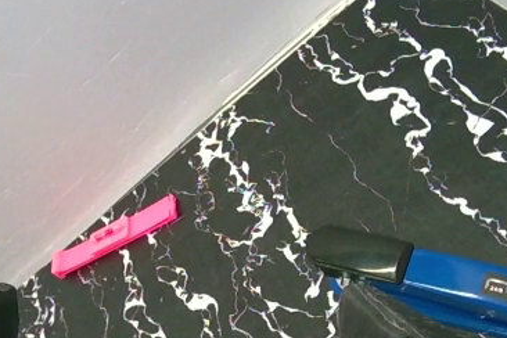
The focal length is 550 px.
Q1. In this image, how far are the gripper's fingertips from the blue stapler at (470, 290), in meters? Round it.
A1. 0.20 m.

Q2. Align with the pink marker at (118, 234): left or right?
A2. Left.

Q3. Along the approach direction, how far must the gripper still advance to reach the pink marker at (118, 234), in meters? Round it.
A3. 0.26 m.

